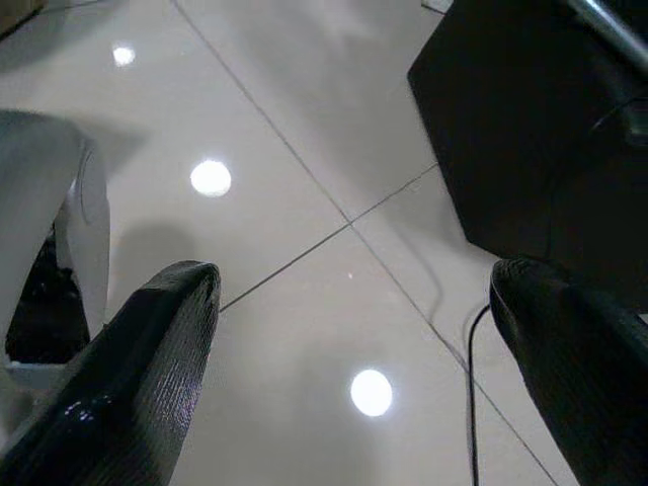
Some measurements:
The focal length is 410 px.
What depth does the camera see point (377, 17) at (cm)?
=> ~97.3 cm.
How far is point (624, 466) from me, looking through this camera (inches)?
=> ~2.5 in.
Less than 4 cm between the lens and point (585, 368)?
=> Nope.
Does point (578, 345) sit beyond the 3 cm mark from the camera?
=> Yep.
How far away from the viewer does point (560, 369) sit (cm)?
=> ~7.6 cm.
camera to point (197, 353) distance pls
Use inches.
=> ~3.4 in.
